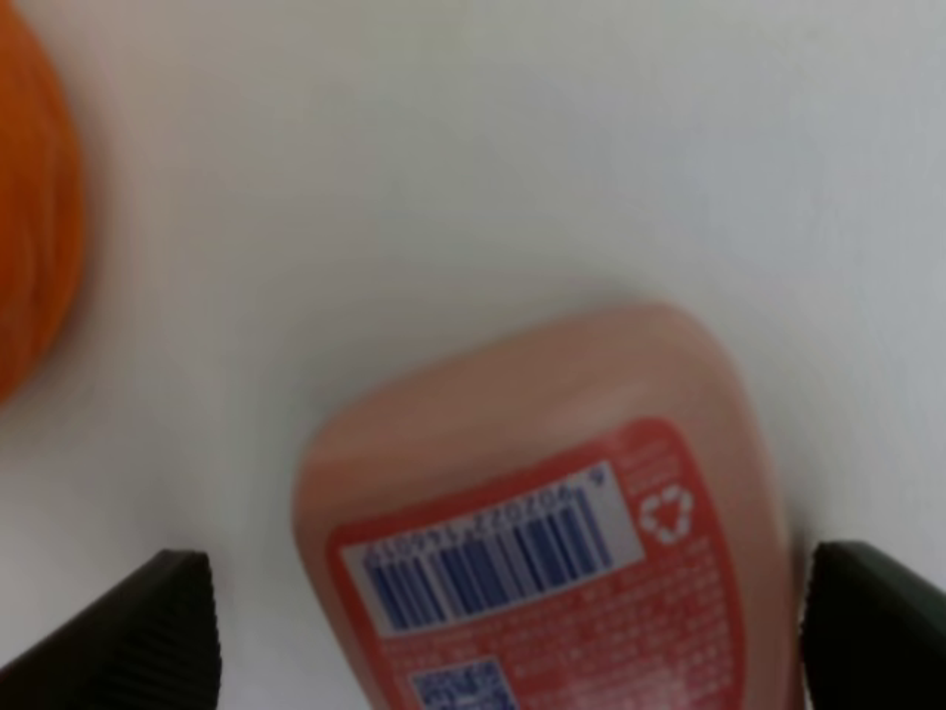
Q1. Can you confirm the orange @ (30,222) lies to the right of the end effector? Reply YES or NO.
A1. NO

